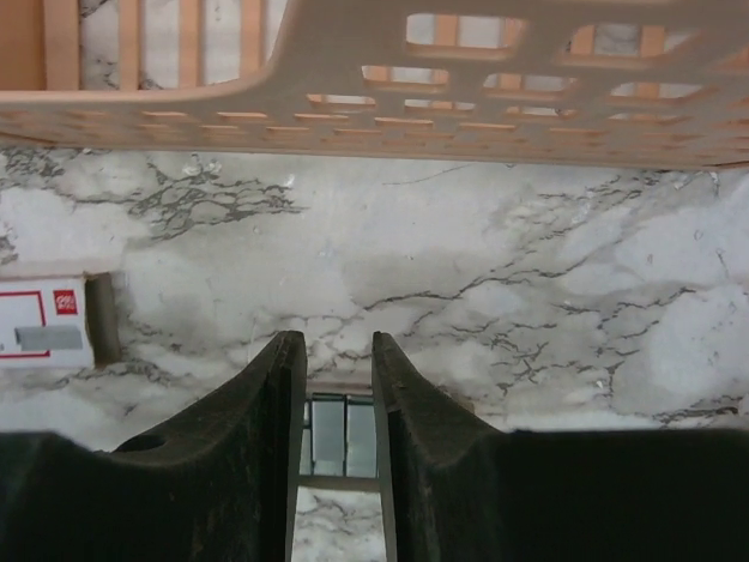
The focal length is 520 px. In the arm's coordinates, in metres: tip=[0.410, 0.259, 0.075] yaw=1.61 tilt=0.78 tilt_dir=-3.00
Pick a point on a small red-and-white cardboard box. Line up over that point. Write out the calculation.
Small red-and-white cardboard box: pixel (7, 322)
Where the gripper would land: (358, 310)
Gap right in the image ≈ -0.137 m
Gap up in the image ≈ -0.004 m
Image right, in the arm's axes = (cos(yaw), sin(yaw)) = (cos(1.61), sin(1.61)) = (-0.039, 0.999)
Image up, in the arm's axes = (-sin(yaw), cos(yaw)) = (-0.999, -0.039)
Move = gap right · image right + gap up · image up = -0.137 · (-0.039, 0.999) + (-0.004) · (-0.999, -0.039) = (0.009, -0.137) m
New position = tip + move = (0.410, 0.259) + (0.009, -0.137) = (0.419, 0.122) m
Distance to move = √(0.009² + (-0.137)²) = 0.137 m
Lined up before the move (within 0.02 m)? 0.137 ≥ 0.02, so no
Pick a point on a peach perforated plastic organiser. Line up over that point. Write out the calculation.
Peach perforated plastic organiser: pixel (731, 94)
Where the gripper would land: (358, 310)
Gap right in the image ≈ 0.077 m
Gap up in the image ≈ 0.055 m
Image right, in the arm's axes = (cos(yaw), sin(yaw)) = (cos(1.61), sin(1.61)) = (-0.039, 0.999)
Image up, in the arm's axes = (-sin(yaw), cos(yaw)) = (-0.999, -0.039)
Move = gap right · image right + gap up · image up = 0.077 · (-0.039, 0.999) + 0.055 · (-0.999, -0.039) = (-0.058, 0.075) m
New position = tip + move = (0.410, 0.259) + (-0.058, 0.075) = (0.352, 0.334) m
Distance to move = √((-0.058)² + 0.075²) = 0.095 m
Lined up before the move (within 0.02 m)? 0.095 ≥ 0.02, so no
